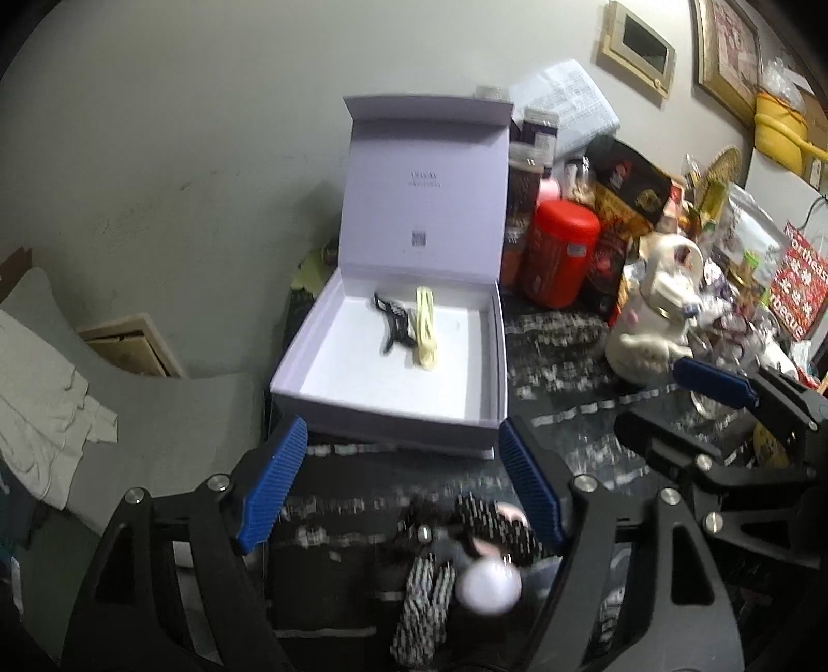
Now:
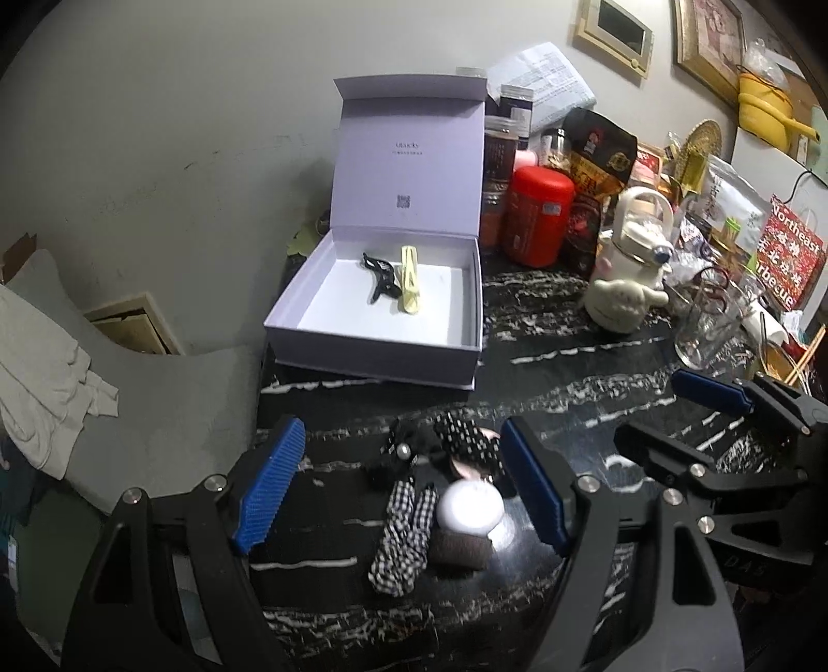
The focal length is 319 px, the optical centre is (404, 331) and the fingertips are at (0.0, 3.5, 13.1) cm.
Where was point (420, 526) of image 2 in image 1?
[440, 602]
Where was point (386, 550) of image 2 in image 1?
[407, 625]
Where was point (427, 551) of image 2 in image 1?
[446, 625]
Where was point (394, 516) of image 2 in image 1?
[414, 591]
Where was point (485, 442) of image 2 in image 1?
[507, 525]
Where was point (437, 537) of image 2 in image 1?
[457, 616]
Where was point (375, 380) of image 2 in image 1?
[390, 446]
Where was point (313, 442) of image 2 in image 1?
[328, 515]
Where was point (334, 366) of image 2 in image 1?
[345, 429]
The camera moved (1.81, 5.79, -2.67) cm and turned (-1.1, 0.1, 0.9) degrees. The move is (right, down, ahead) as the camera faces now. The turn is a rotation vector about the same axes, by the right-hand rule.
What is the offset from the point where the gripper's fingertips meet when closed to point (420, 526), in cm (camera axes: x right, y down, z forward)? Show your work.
Same point in image 1: (440, 602)
Lens distortion: too large to triangulate
Depth ~ 20.5 cm
Right of the camera ~ 1.2 cm
Down from the camera ~ 14.6 cm
Offset = (right, down, depth) - fingertips = (1.2, 14.6, 20.5) - (0.0, 3.5, 13.1) = (1.2, 11.1, 7.4) cm
Between the fingers? no
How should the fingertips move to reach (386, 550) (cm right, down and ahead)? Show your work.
Same point in image 1: (407, 625)
Lens distortion: too large to triangulate
Depth ~ 18.9 cm
Right of the camera ~ -1.3 cm
Down from the camera ~ 15.8 cm
Offset = (right, down, depth) - fingertips = (-1.3, 15.8, 18.9) - (0.0, 3.5, 13.1) = (-1.3, 12.3, 5.8) cm
Between the fingers? no
